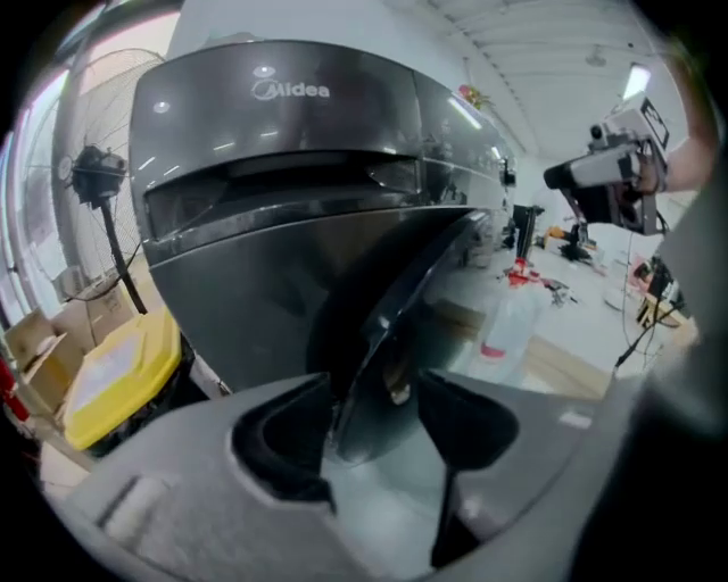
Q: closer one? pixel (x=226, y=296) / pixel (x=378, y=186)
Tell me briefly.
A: Weighing pixel (x=226, y=296) against pixel (x=378, y=186) for camera distance, the nearer is pixel (x=226, y=296).
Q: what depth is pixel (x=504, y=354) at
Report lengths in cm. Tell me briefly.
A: From the viewpoint of this photo, pixel (x=504, y=354) is 50.2cm away.
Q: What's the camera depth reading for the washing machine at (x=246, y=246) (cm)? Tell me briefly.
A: The distance from the camera to the washing machine at (x=246, y=246) is 9.1cm.
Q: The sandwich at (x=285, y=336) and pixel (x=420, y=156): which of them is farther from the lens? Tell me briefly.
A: I can't tell, because I don't see any sandwich.
